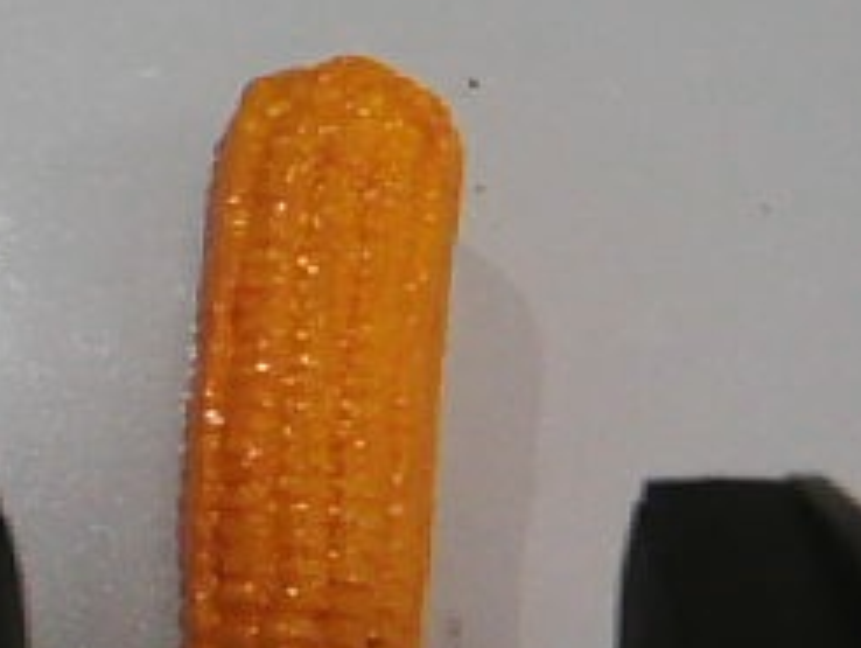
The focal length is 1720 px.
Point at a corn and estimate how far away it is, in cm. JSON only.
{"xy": [341, 155], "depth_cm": 30.0}
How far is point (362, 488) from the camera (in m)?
0.27
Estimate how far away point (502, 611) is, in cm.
29.5
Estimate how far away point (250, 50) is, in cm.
37.3
